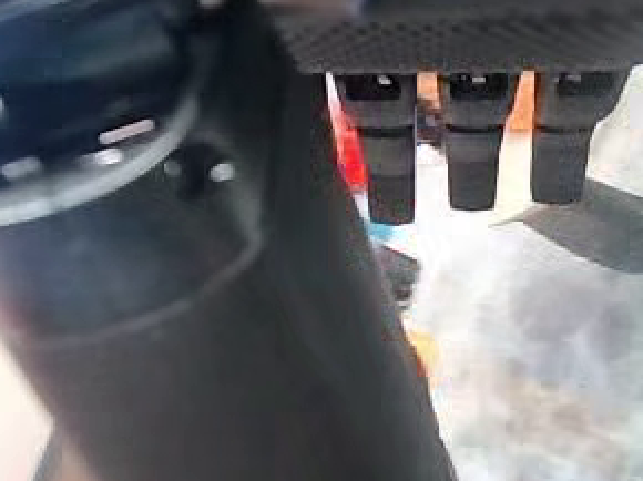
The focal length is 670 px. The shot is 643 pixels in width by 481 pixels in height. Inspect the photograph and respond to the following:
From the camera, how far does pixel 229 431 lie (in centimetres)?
7.1

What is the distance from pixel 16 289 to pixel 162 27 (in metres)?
0.026

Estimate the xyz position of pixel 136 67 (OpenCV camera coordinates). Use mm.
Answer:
(-15, -14, 59)

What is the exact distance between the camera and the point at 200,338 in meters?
0.064

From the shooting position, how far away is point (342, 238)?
3.02 inches

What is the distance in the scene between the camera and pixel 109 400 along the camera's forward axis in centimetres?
6.8

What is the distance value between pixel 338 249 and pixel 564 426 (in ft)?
1.241

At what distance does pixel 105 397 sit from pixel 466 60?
50 mm

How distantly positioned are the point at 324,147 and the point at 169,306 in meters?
0.025

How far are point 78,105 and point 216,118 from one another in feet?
0.039

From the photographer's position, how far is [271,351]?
0.222 feet

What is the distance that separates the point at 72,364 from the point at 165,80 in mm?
28

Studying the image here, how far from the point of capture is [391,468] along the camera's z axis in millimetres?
84

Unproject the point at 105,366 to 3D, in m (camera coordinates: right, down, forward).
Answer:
(-0.020, 0.012, 0.066)

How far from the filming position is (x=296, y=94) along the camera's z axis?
7.0 cm

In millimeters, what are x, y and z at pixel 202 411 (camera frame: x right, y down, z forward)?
(-12, 17, 69)

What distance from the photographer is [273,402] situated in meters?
0.070

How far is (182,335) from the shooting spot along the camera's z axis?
2.51 inches
